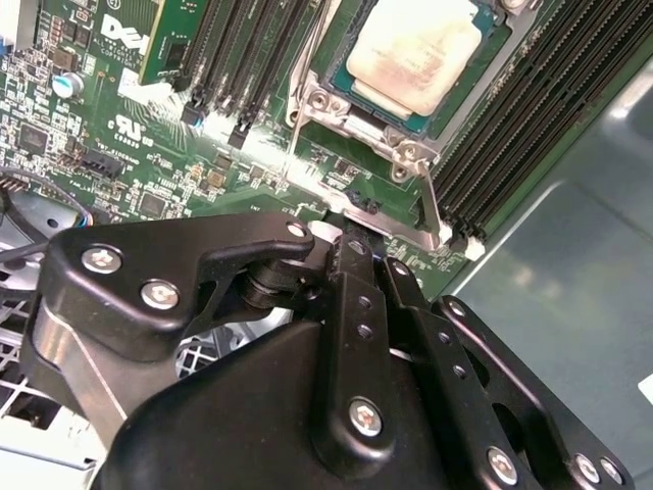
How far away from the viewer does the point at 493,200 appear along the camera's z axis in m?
0.20

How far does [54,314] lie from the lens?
0.07 metres

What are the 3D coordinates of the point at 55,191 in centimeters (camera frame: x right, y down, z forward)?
(-13.3, -2.6, 19.9)

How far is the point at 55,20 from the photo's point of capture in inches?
6.20

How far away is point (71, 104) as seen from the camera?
0.18 meters

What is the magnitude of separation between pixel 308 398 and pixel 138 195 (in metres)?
0.17

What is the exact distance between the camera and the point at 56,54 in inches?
6.38

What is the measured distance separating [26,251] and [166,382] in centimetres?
17.5

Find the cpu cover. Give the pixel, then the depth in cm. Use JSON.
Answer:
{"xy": [347, 121], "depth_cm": 17.6}

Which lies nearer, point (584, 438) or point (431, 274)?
point (584, 438)

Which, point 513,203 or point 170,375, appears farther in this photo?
point 513,203

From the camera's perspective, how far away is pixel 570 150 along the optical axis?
18.8 centimetres

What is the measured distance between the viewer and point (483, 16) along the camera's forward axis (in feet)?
0.50

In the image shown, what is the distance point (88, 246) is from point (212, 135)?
104 mm

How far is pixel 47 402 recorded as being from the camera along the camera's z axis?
0.19 m

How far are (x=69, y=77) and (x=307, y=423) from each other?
17.4cm

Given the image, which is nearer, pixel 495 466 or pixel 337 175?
pixel 495 466

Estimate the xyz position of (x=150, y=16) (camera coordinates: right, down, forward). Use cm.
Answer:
(-6.9, -9.0, 15.8)
